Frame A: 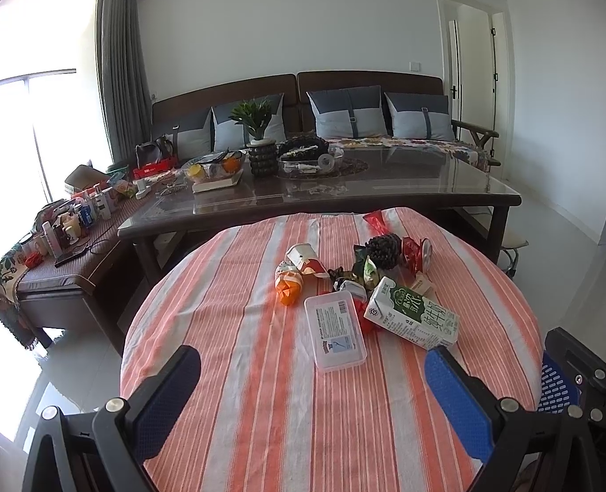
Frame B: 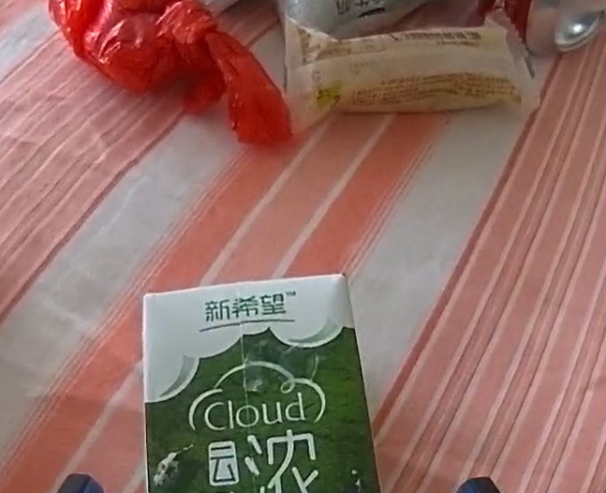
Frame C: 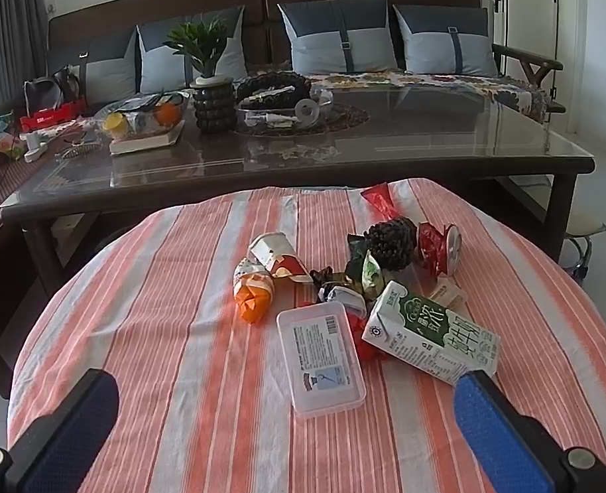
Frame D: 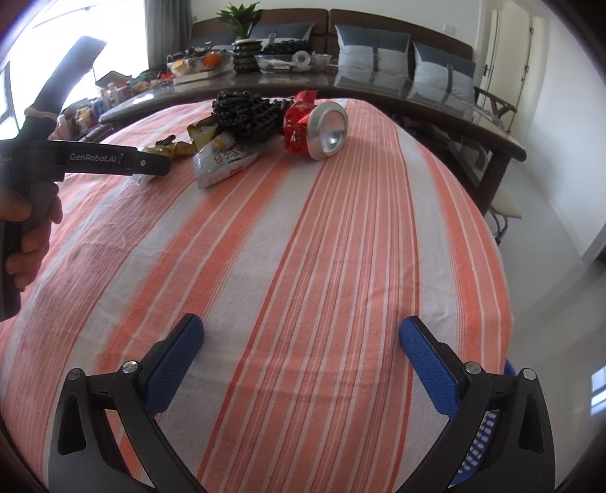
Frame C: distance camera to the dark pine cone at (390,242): 0.412 metres.
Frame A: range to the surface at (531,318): 0.295 metres.
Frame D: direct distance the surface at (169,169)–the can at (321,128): 0.144 metres.
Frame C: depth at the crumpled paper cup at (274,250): 0.451 metres.
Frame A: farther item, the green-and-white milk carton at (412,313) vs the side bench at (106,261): The side bench.
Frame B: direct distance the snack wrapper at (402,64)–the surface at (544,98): 0.073 metres.
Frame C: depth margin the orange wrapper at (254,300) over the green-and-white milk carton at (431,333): 0.092 metres.
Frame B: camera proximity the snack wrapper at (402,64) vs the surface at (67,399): The surface at (67,399).
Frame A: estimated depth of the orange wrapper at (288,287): 0.397 metres.
